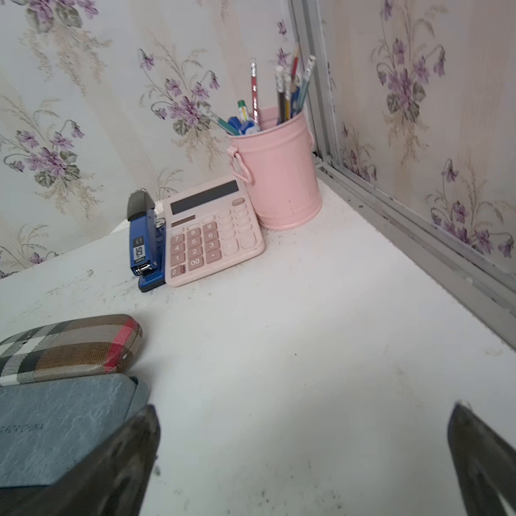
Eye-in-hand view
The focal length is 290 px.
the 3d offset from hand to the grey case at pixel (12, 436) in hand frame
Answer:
Approximately 7.7 inches left, 4.1 inches down and 2.5 inches forward.
